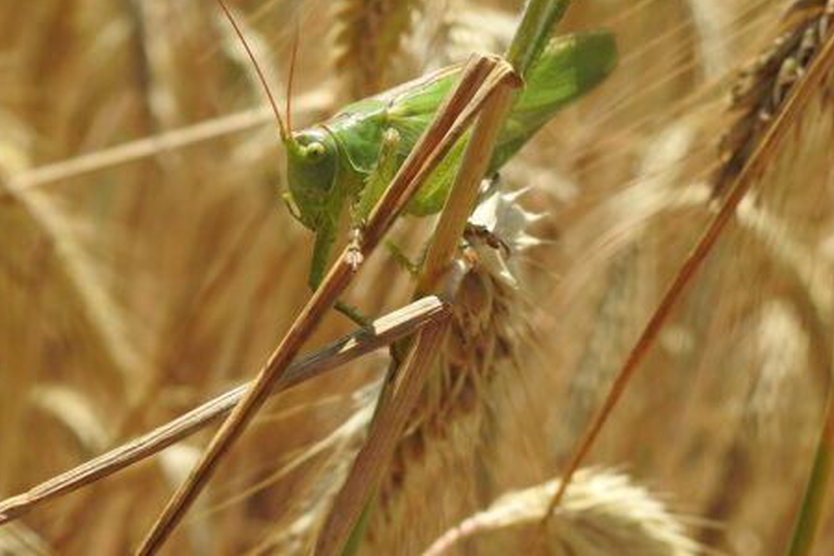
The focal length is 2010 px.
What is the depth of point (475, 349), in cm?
23.3
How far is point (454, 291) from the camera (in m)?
0.22
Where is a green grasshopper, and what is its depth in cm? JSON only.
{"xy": [397, 126], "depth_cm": 24.6}
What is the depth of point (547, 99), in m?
0.26
